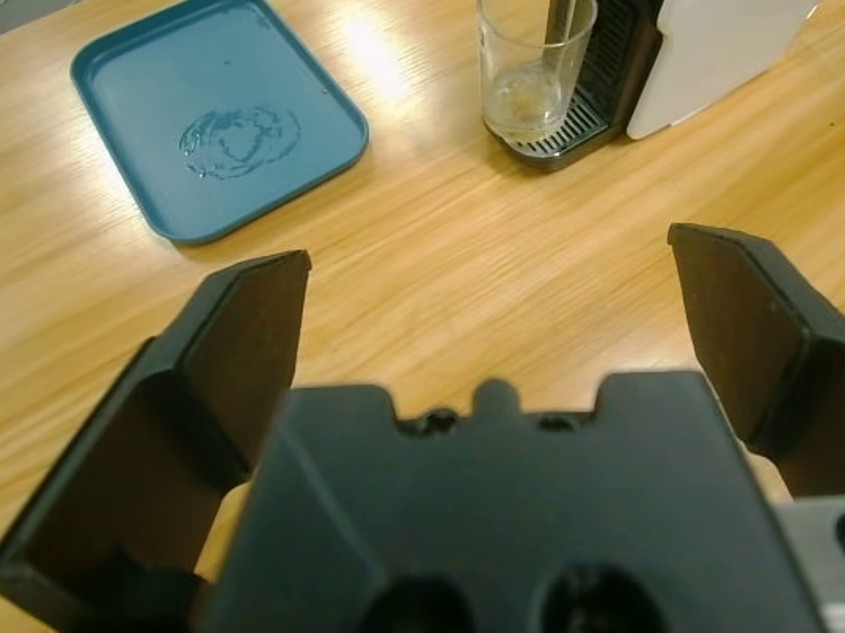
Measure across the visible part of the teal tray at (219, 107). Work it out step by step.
True span ≈ 17.3 cm
Edge pixels: (115, 161), (312, 56)
Span in the image = √((312 − 115)² + (161 − 56)²) = 223 px
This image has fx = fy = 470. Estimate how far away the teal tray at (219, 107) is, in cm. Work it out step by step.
Distance from the camera = focal length × true span ÷ span in the image = 470 × 17.3 ÷ 223 = 36.5 cm
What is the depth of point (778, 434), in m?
0.081
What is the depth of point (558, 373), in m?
0.301
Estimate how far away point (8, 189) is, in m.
0.341
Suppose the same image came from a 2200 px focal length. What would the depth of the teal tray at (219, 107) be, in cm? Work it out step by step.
Distance from the camera = focal length × true span ÷ span in the image = 2200 × 17.3 ÷ 223 = 170.7 cm
